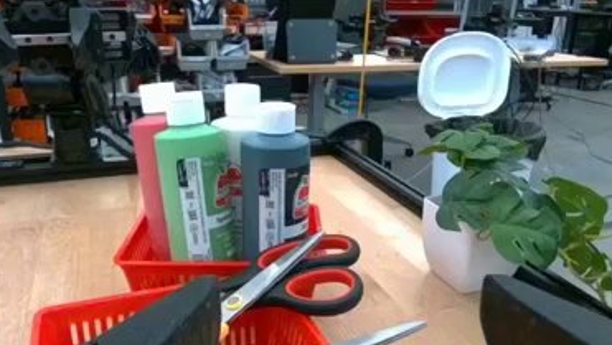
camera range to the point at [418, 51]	2.73 metres.
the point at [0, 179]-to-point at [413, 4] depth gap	4.01 metres.
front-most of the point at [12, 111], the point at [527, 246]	The point at [527, 246].
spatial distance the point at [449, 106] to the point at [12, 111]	1.98 metres.
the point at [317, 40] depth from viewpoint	2.37 metres.
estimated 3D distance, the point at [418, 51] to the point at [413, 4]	2.15 metres.
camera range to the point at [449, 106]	2.26 metres.
